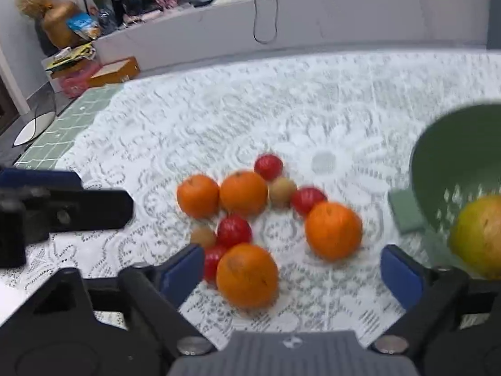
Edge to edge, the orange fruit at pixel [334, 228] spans 4.4 cm.
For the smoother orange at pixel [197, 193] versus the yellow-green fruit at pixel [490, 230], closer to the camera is the yellow-green fruit.
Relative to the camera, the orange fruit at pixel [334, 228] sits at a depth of 24.3 cm.
